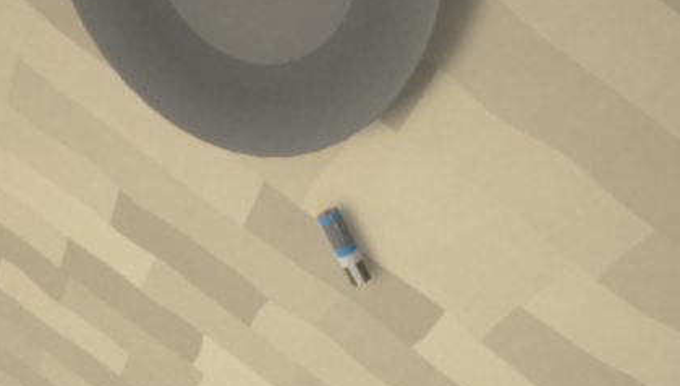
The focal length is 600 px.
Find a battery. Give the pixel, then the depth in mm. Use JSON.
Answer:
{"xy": [344, 247], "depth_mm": 364}

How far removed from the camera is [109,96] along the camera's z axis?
0.405 metres

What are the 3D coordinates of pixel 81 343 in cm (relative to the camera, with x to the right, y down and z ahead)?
(-23.4, 13.8, 55.3)

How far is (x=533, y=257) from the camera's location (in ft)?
1.080

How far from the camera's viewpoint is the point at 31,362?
1.987 feet

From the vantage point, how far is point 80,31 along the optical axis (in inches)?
15.39

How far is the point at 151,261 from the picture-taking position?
18.22 inches

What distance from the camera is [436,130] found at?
32.1cm

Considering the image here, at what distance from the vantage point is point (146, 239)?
45.3 cm

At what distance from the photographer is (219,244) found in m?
0.425
